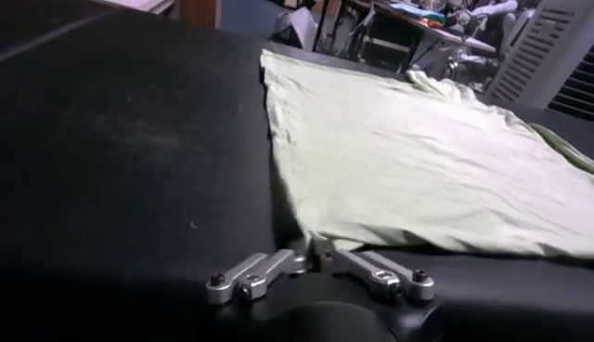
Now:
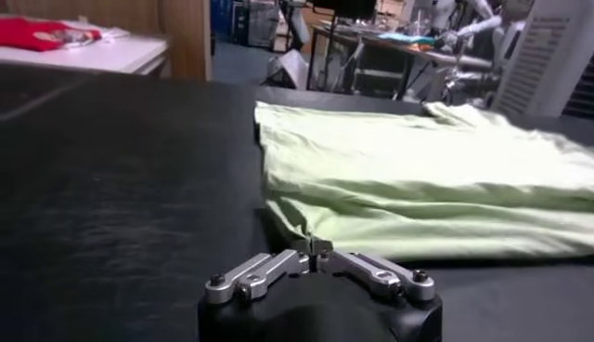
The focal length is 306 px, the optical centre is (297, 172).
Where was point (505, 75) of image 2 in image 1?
[505, 63]
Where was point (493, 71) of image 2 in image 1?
[497, 57]
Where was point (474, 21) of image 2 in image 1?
[491, 3]
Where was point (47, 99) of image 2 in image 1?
[76, 27]
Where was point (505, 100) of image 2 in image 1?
[500, 87]
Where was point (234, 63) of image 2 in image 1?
[241, 13]
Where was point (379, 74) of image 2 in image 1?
[386, 45]
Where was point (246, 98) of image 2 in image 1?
[253, 49]
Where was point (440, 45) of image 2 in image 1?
[452, 23]
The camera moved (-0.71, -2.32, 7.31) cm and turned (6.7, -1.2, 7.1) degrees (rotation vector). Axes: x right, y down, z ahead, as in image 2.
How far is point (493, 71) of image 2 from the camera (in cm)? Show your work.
In image 1: (497, 57)
Lens distortion: small
With the camera's turn undone = (497, 57) rotated by (-6.7, 1.2, -7.1) degrees = (485, 72)
Shift in x = 485 - 493 = -8 px, too small to triangulate
Depth by eye ≈ 161.5 cm
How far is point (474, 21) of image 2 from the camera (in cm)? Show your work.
In image 1: (491, 3)
Lens distortion: small
With the camera's turn undone = (491, 3) rotated by (-6.7, 1.2, -7.1) degrees = (469, 24)
Shift in x = 469 - 474 = -5 px, too small to triangulate
Depth by eye ≈ 244.6 cm
